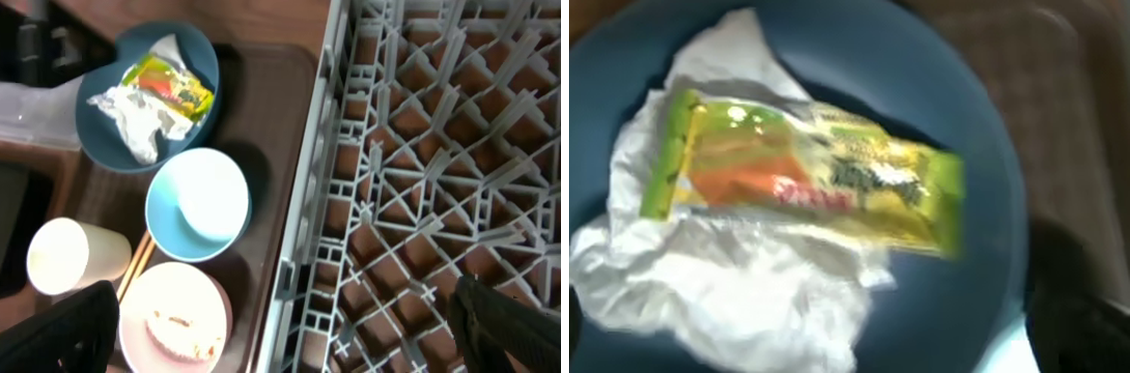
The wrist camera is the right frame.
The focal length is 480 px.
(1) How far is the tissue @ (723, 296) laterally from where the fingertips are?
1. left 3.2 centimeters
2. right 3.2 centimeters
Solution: 1
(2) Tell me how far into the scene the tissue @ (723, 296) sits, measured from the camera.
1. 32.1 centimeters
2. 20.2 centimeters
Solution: 2
